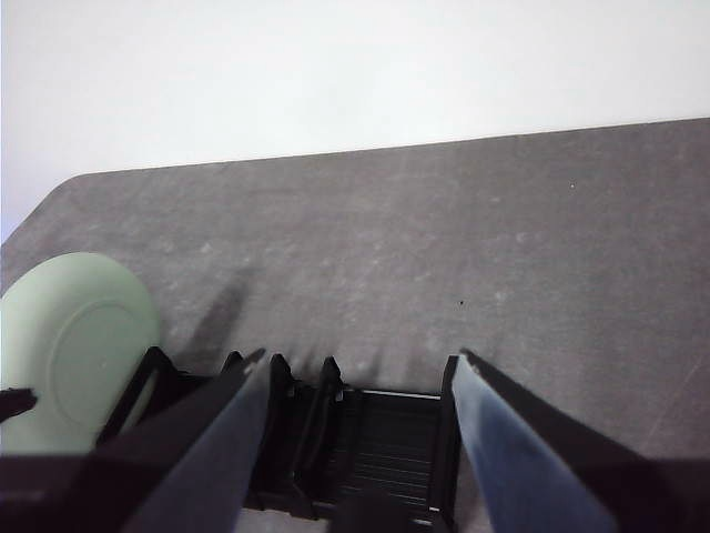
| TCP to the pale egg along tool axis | can't see any pale egg |
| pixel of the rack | (378, 443) |
